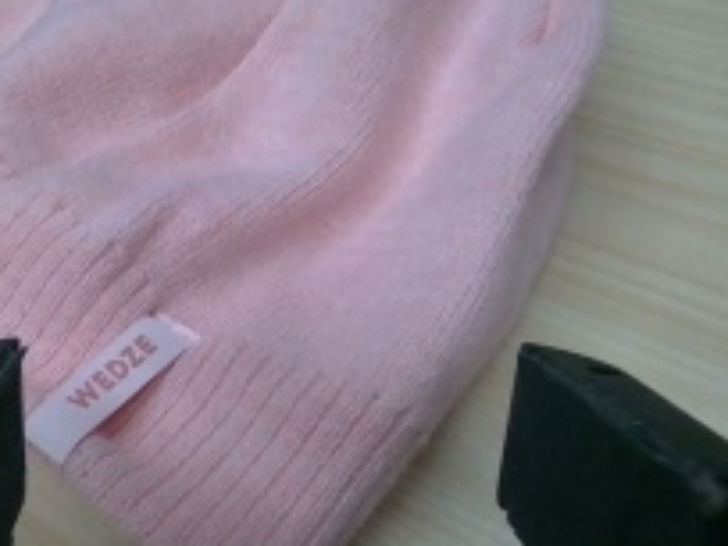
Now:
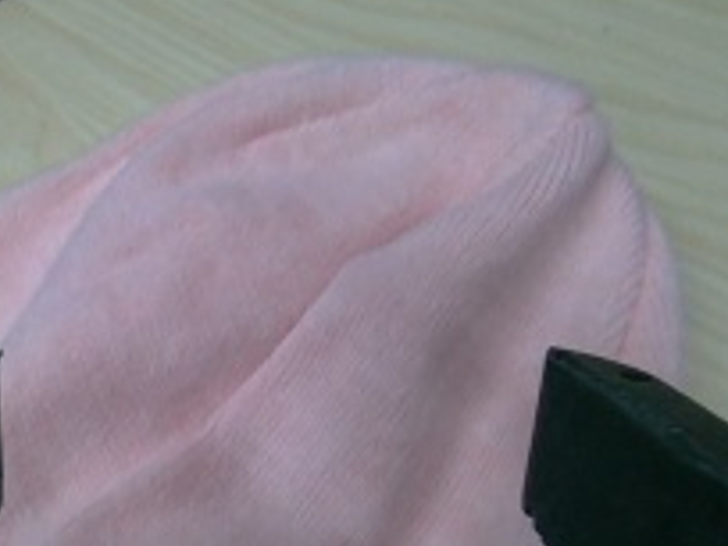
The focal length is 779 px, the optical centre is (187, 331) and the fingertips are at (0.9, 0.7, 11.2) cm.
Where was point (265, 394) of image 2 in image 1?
[252, 74]
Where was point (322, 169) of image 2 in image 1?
out of view
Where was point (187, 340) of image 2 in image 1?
[178, 35]
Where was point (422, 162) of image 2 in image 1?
out of view
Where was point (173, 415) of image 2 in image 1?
[170, 102]
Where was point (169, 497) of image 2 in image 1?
[176, 153]
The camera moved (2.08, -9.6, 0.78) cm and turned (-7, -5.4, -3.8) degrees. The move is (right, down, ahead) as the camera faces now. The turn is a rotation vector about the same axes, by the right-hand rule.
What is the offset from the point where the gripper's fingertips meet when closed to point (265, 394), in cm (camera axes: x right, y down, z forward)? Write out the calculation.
Same point in image 1: (252, 74)
Lens distortion: small
Corrected for the turn = (252, 74) rotated by (7, 5.4, 3.8) degrees = (353, -33)
Parallax in y = -33 - 394 = -427 px
Pixels from centre = -33 - 331 = -364 px
Depth = (focal length × move down - pixels from centre × move ahead) / parallax = (779 × (-9.6) - (-364) × 0.78) / (-427) = (-7478.4 - (-283.92)) / (-427) = -7194.48 / (-427) = 16.8 cm
Right of the camera = (x - centre x) × depth / focal length = (265 - 187) × 16.8 / 779 = 1.7 cm
Down from the camera = (y - centre y) × depth / focal length = (394 - 331) × 16.8 / 779 = 1.4 cm
From the fingertips = (right, down, depth) - fingertips = (1.7, 1.4, 16.8) - (0.9, 0.7, 11.2) = (0.8, 0.7, 5.6) cm
Between the fingers? no
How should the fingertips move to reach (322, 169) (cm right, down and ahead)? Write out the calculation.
Same point in image 1: out of view, so can't triangulate
Depth by eye ≈ 18.5 cm
Right of the camera = (x - centre x) × depth / focal length = (322 - 187) × 18.5 / 779 = 3.2 cm
Down from the camera = (y - centre y) × depth / focal length = (169 - 331) × 18.5 / 779 = -3.8 cm
From the fingertips = (right, down, depth) - fingertips = (3.2, -3.8, 18.5) - (0.9, 0.7, 11.2) = (2.3, -4.5, 7.3) cm
Between the fingers? no
